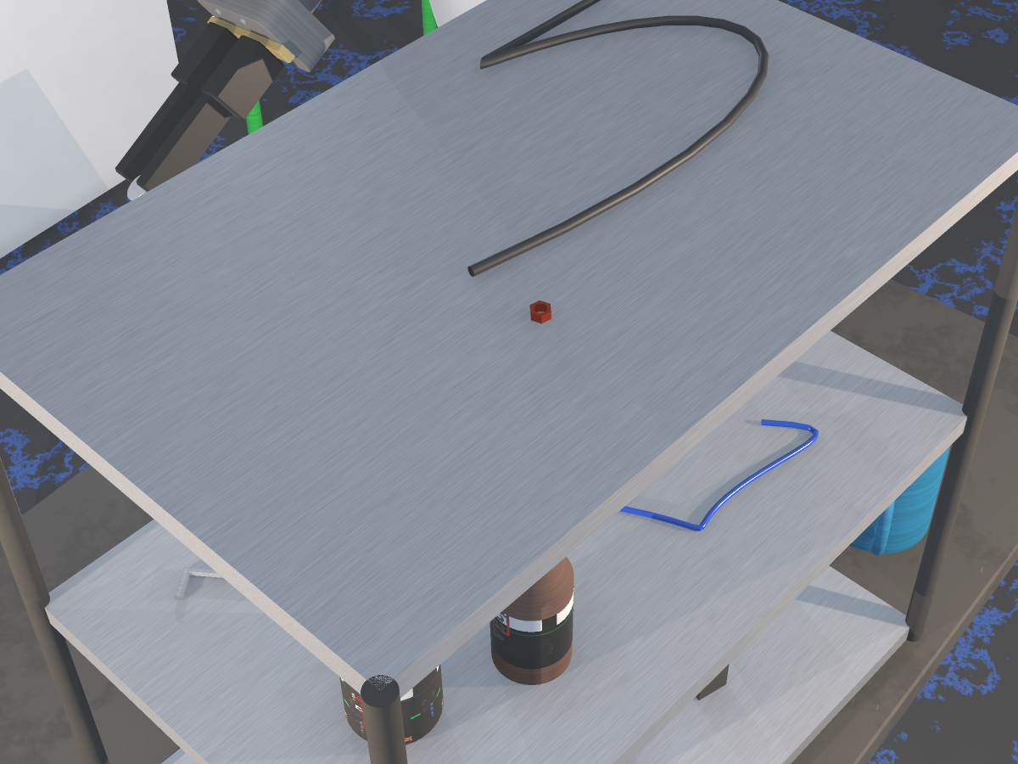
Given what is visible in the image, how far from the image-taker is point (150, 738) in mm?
1112

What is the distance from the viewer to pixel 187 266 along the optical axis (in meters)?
0.768

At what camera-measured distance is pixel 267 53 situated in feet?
3.228

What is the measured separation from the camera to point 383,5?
11.200ft

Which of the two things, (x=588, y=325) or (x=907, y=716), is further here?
(x=907, y=716)

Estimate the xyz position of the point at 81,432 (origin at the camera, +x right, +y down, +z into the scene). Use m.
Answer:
(-0.188, 0.022, 0.689)

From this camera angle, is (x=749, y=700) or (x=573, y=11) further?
(x=749, y=700)

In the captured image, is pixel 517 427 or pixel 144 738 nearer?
pixel 517 427

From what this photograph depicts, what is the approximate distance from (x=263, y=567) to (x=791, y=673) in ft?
1.943

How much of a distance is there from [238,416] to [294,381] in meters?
0.031

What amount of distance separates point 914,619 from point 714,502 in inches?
10.99

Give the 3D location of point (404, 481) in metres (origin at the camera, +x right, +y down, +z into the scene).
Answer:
(-0.045, 0.042, 0.666)

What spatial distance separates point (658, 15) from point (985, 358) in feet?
0.946

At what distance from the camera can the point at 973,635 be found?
2205 millimetres

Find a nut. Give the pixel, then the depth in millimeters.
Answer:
[540,307], 740 millimeters

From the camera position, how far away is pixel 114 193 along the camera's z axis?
2953mm

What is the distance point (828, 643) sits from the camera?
1144mm

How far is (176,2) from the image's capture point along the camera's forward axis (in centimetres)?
343.4
